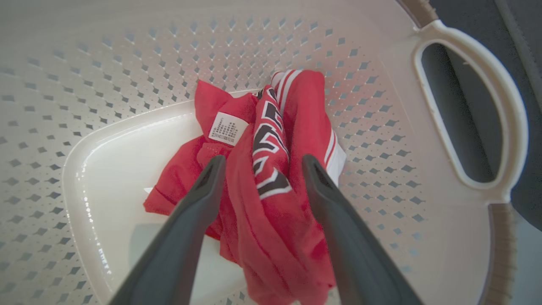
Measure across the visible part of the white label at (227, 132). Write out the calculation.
Actual size ~ 2.5 cm
Edges: (224, 143), (233, 116)
Size in pixels = sqrt((233 - 224)**2 + (143 - 116)**2) = 28 px
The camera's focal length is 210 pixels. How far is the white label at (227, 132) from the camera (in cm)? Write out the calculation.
Distance from the camera = focal length * actual size / size in pixels = 210 * 2.5 / 28 = 18.8 cm
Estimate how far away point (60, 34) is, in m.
0.098
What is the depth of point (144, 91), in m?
0.170
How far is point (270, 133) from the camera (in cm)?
13.2
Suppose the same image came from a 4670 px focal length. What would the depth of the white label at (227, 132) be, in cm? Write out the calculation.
Distance from the camera = focal length * actual size / size in pixels = 4670 * 2.5 / 28 = 417.0 cm
